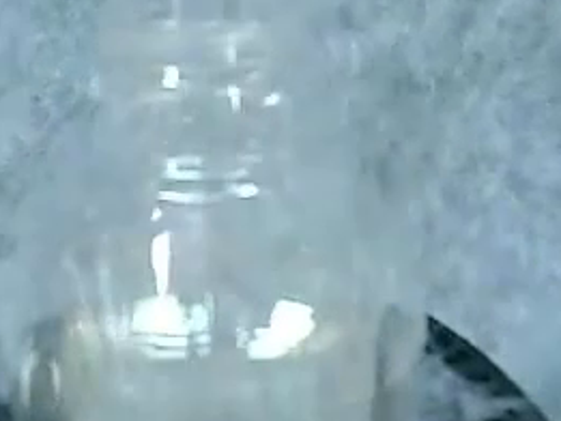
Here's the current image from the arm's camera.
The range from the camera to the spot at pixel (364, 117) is 15.3 centimetres.
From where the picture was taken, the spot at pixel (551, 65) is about 15.0 centimetres away.
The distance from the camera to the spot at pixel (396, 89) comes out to 15.2 centimetres.
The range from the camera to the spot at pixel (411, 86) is 15.2 centimetres.
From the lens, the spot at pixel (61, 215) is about 16.6 centimetres away.
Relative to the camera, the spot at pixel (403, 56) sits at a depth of 14.9 centimetres.
